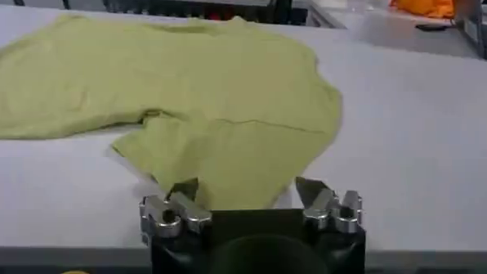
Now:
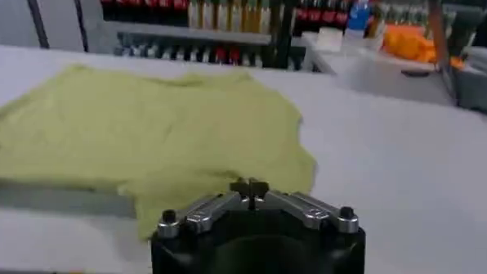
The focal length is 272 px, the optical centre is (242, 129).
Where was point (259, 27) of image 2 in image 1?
out of view
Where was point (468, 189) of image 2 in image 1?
out of view
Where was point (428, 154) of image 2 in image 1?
[464, 105]
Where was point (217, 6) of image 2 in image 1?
out of view
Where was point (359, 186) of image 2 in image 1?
[395, 137]
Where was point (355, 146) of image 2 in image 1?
[381, 97]
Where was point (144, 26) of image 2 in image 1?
out of view
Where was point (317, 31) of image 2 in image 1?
out of view
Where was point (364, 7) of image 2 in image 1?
out of view
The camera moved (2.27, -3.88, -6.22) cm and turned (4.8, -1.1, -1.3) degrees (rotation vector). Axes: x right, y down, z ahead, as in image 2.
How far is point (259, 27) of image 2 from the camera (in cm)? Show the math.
In image 1: out of view, so can't triangulate
Depth ≈ 138.1 cm
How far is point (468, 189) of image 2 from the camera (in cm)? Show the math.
In image 1: out of view, so can't triangulate
Depth ≈ 38.8 cm
